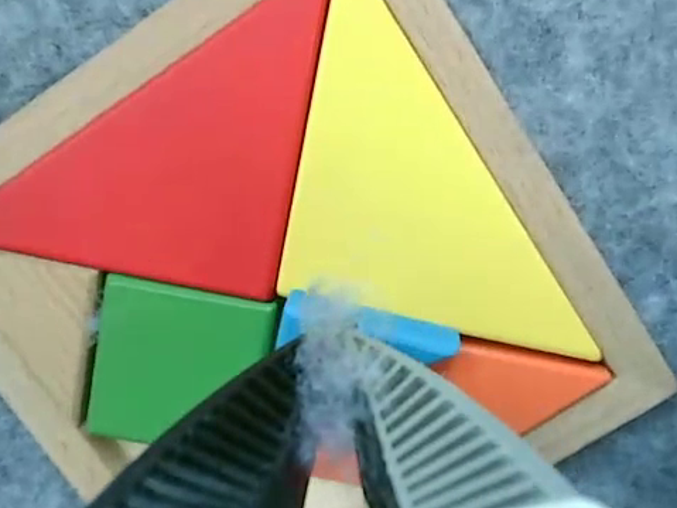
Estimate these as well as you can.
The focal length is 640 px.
The Euclidean distance from the yellow triangle @ (x=403, y=183) to the green square @ (x=178, y=355) measures 5.8 cm.
The distance between the lens and the red triangle @ (x=170, y=176) is 12.7 cm.
The estimated depth of the orange triangle @ (x=533, y=385) from the camera is 12.8 cm.
In camera coordinates, the yellow triangle @ (x=403, y=183) has a depth of 12.3 cm.
The camera depth at the surface at (x=23, y=413) is 14.0 cm.
The real-world distance between the red triangle @ (x=170, y=176) and the orange triangle @ (x=533, y=385) is approximately 8.4 cm.
